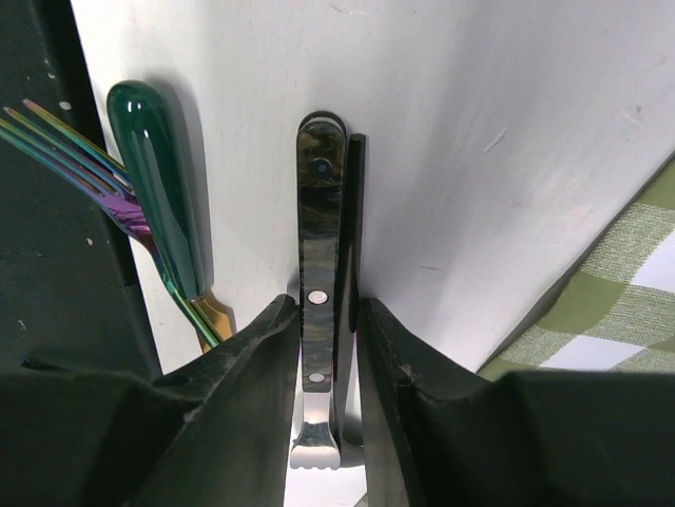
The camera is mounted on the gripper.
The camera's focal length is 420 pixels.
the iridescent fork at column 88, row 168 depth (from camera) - 11.7 cm
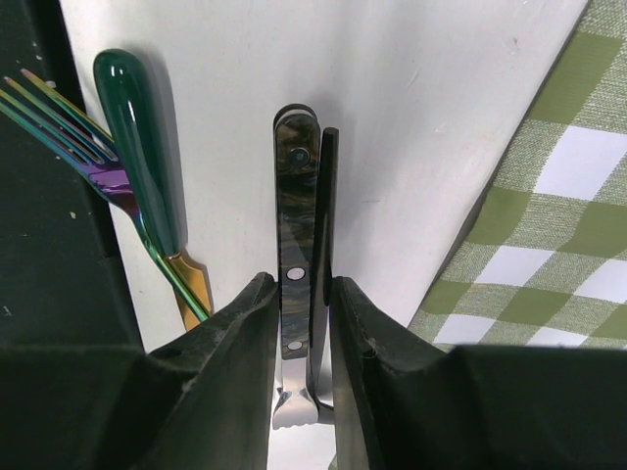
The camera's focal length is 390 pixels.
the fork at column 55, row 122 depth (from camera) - 12.0 cm
